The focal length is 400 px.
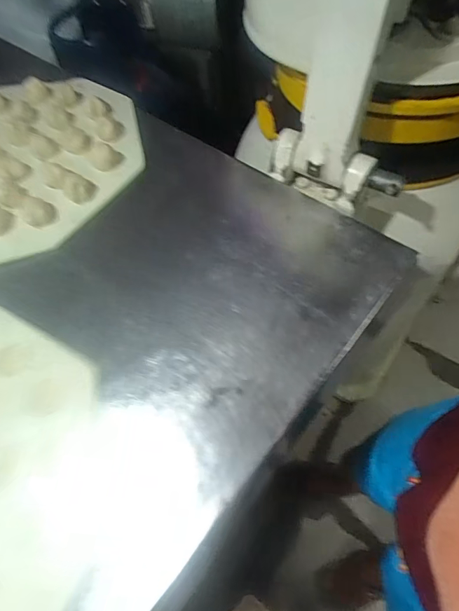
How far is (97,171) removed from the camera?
0.635 m

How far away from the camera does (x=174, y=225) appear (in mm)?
577

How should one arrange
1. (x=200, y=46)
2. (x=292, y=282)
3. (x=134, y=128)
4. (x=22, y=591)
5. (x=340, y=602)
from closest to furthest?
1. (x=22, y=591)
2. (x=292, y=282)
3. (x=134, y=128)
4. (x=340, y=602)
5. (x=200, y=46)

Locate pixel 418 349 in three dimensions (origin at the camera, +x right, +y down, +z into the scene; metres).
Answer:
(0.590, 0.137, 1.257)

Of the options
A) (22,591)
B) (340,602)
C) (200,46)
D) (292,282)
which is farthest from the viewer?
(200,46)

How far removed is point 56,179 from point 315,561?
1.068m

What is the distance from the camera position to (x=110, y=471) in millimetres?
429

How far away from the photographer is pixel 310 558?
3.393ft

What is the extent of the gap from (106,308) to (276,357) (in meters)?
0.226

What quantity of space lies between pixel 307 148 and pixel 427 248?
28.9cm

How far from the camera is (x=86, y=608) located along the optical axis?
14.59 inches

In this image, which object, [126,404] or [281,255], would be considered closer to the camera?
[126,404]

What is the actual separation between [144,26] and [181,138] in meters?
0.742

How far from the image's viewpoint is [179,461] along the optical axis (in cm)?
42.5

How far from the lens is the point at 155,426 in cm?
44.7

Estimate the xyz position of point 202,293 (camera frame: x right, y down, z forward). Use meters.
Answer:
(-0.036, -0.016, 0.524)

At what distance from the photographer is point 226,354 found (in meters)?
0.476

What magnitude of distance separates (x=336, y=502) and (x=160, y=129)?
1.000m

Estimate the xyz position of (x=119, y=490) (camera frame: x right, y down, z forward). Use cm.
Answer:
(-11.5, 19.3, 41.9)

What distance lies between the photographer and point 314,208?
58.6 centimetres

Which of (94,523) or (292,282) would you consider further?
(292,282)

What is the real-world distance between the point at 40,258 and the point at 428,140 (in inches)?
22.65

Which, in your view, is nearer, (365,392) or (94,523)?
(94,523)
